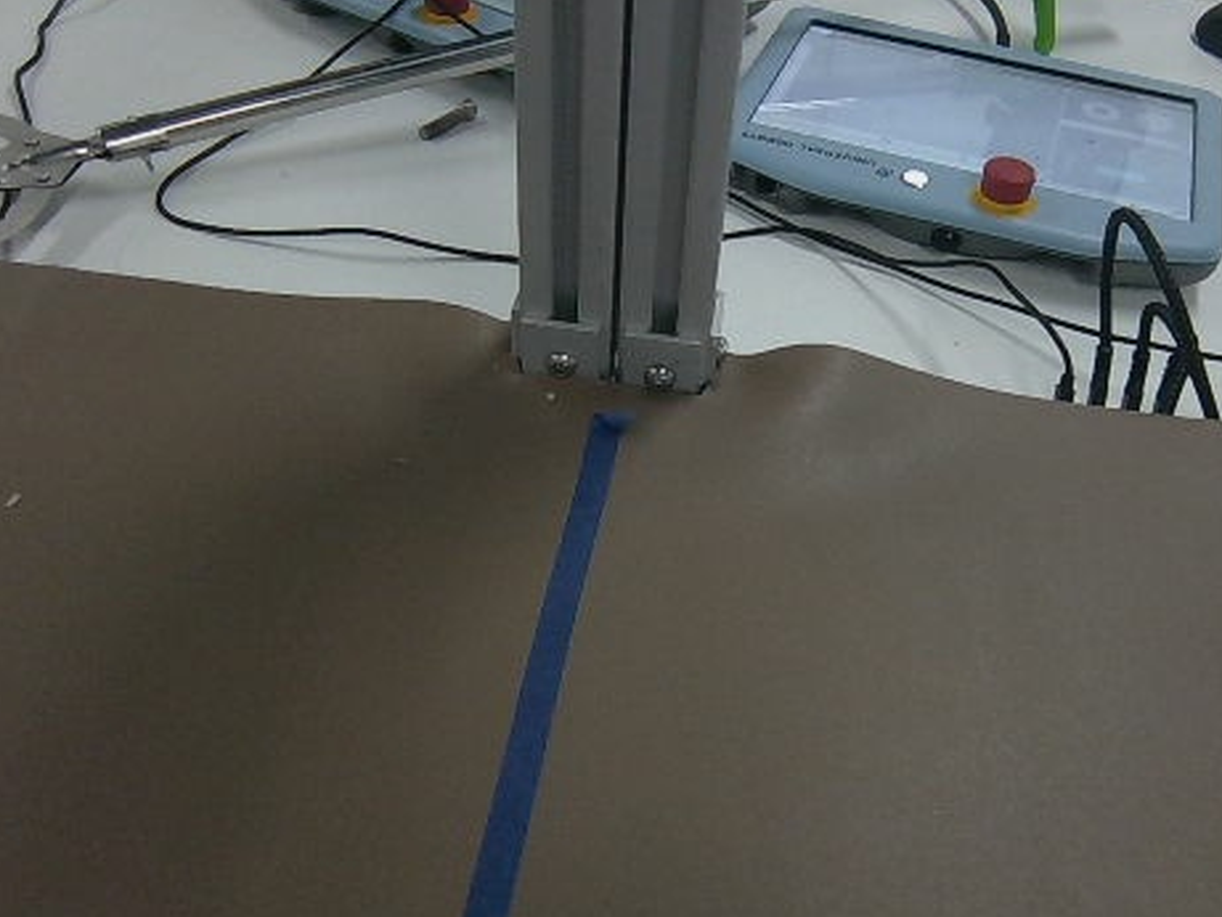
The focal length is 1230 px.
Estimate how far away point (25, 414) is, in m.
0.380
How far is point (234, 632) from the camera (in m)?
0.332
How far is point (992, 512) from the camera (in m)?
0.403
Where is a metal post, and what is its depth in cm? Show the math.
Pixel: (618, 112)
Opposite edges: (518, 119), (730, 119)
Size in pixels = 730 − 518 = 212 px
Real size ≈ 6.1 cm
Depth = focal length × real size ÷ size in pixels = 1230 × 6.1 ÷ 212 = 35.4 cm
